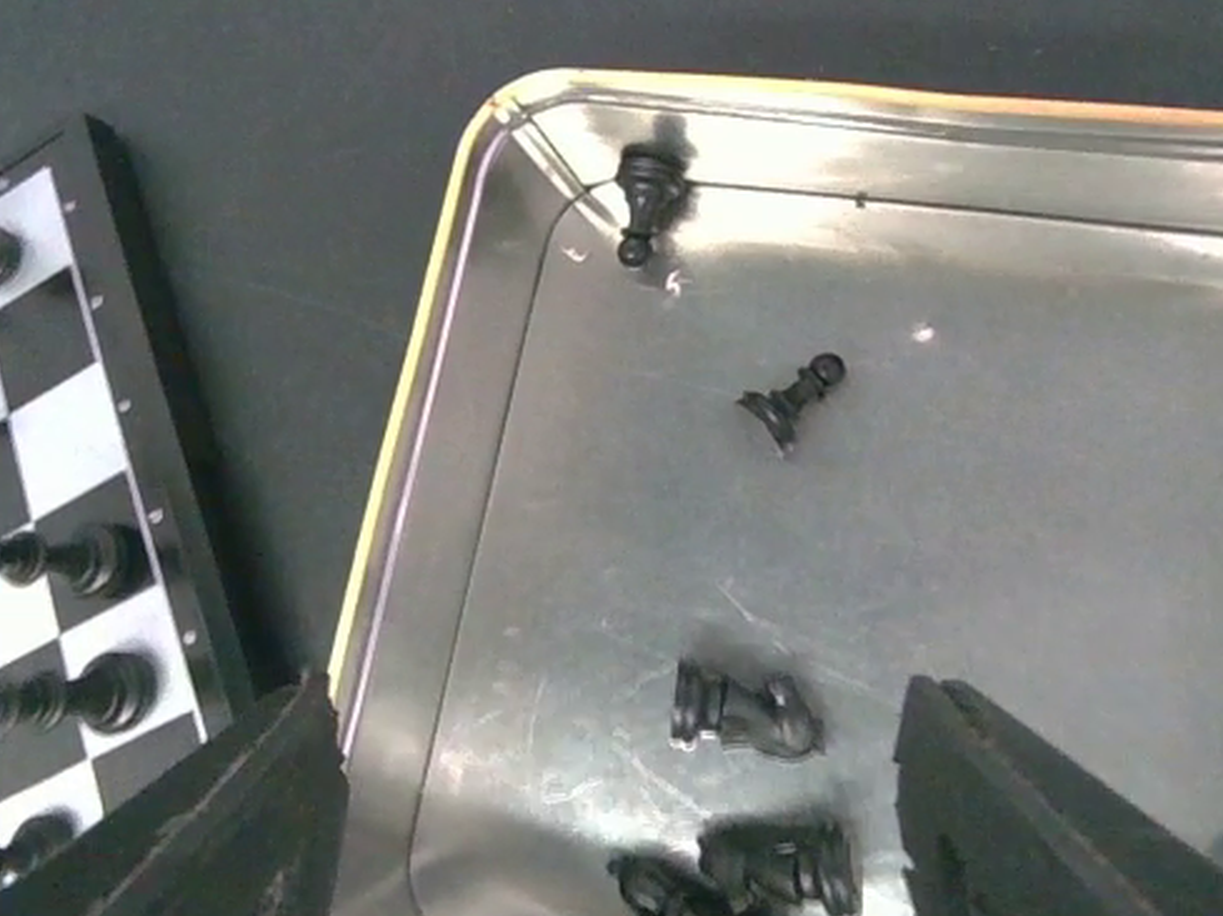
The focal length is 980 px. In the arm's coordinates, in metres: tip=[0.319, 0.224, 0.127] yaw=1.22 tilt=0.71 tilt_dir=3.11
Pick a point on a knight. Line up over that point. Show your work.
Knight: at (744, 714)
Going straight down, the gripper lands at: (766, 669)
Error right in the picture ≈ -0.003 m
Error up in the picture ≈ -0.009 m
Picture right, in the arm's axes = (cos(yaw), sin(yaw)) = (cos(1.22), sin(1.22)) = (0.344, 0.939)
Picture up, in the arm's axes = (-sin(yaw), cos(yaw)) = (-0.939, 0.344)
Move = error right × picture right + error up × picture up = -0.003 × (0.344, 0.939) + (-0.009) × (-0.939, 0.344) = (0.007, -0.006) m
New position = tip + move = (0.319, 0.224) + (0.007, -0.006) = (0.326, 0.218) m
Distance to move = √(0.007² + (-0.006)²) = 0.009 m
Lined up before moving (within 0.02 m)? 0.009 < 0.02, so yes
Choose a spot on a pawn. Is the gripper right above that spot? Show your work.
Pawn: at (794, 404)
Going straight down, the gripper lands at: (766, 669)
Error right in the picture ≈ 0.009 m
Error up in the picture ≈ 0.055 m
Picture right, in the arm's axes = (cos(yaw), sin(yaw)) = (cos(1.22), sin(1.22)) = (0.344, 0.939)
Picture up, in the arm's axes = (-sin(yaw), cos(yaw)) = (-0.939, 0.344)
Move = error right × picture right + error up × picture up = 0.009 × (0.344, 0.939) + 0.055 × (-0.939, 0.344) = (-0.049, 0.027) m
New position = tip + move = (0.319, 0.224) + (-0.049, 0.027) = (0.270, 0.251) m
Distance to move = √((-0.049)² + 0.027²) = 0.056 m
Lined up (within 0.02 m)? 0.056 ≥ 0.02, so no
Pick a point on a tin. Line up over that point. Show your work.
Tin: at (466, 419)
Going straight down, the gripper lands at: (766, 669)
Error right in the picture ≈ -0.060 m
Error up in the picture ≈ 0.053 m
Picture right, in the arm's axes = (cos(yaw), sin(yaw)) = (cos(1.22), sin(1.22)) = (0.344, 0.939)
Picture up, in the arm's axes = (-sin(yaw), cos(yaw)) = (-0.939, 0.344)
Move = error right × picture right + error up × picture up = -0.060 × (0.344, 0.939) + 0.053 × (-0.939, 0.344) = (-0.070, -0.038) m
New position = tip + move = (0.319, 0.224) + (-0.070, -0.038) = (0.249, 0.186) m
Distance to move = √((-0.070)² + (-0.038)²) = 0.080 m
Lined up before moving (within 0.02 m)? 0.080 ≥ 0.02, so no
